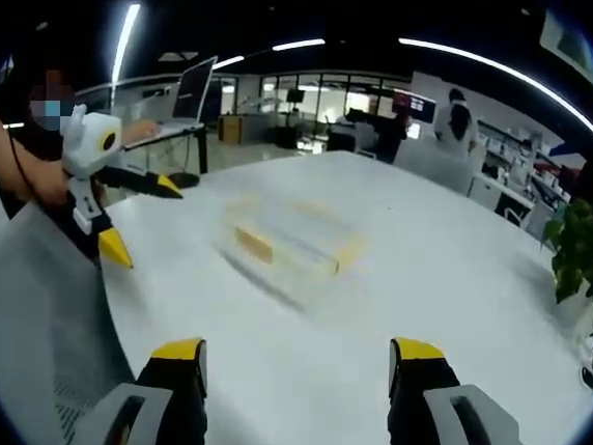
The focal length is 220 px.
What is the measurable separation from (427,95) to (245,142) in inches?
173.02

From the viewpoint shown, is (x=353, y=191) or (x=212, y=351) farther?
(x=353, y=191)

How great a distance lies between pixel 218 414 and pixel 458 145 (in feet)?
8.88

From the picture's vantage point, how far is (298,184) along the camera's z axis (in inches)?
24.24

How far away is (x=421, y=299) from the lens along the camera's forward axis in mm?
267

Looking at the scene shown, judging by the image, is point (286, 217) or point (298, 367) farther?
point (286, 217)

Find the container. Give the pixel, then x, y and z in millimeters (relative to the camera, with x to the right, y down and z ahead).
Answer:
(294, 241), at (-3, 31, 366)

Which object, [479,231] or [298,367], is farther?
[479,231]

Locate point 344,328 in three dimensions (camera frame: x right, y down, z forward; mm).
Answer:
(55, 119, 224)

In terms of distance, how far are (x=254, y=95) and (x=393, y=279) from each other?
598.9 centimetres

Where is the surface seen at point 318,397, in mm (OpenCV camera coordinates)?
(21, 158, 152)

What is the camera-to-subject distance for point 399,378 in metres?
0.07

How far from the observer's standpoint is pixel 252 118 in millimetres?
4579

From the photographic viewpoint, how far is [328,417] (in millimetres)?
134

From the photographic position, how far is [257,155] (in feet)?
13.24

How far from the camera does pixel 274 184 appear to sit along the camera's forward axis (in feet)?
1.96

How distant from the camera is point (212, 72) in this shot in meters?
0.54

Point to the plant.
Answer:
(583, 260)

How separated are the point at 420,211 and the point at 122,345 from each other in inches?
27.59
